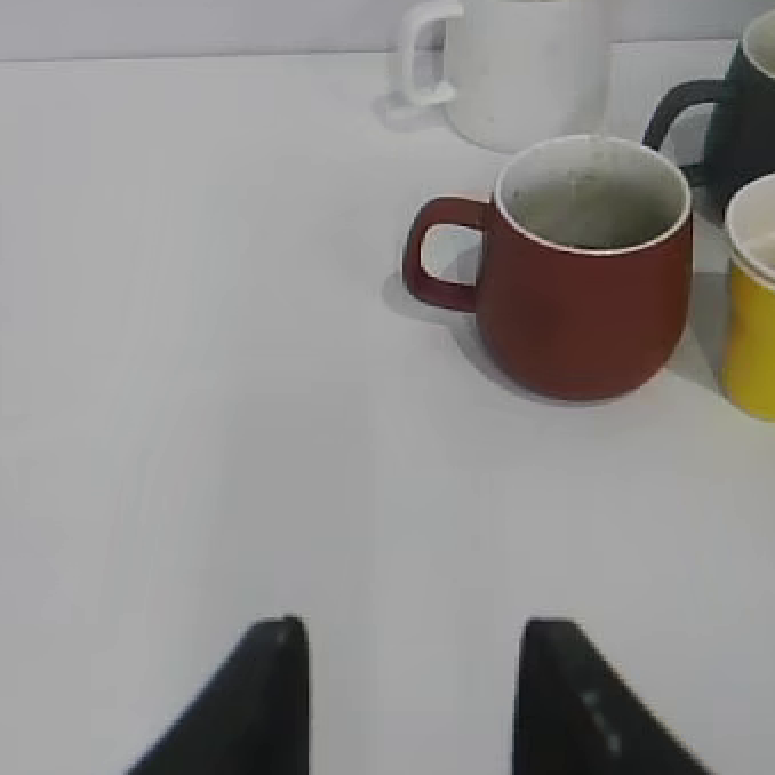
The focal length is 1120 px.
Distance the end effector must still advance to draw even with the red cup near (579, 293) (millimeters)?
316 mm

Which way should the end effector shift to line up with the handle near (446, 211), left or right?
right

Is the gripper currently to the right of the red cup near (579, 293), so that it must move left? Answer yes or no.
no

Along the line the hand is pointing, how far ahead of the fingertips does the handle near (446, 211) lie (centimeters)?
36.7 cm

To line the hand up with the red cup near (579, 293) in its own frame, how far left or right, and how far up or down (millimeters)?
70 mm right, then 39 mm down

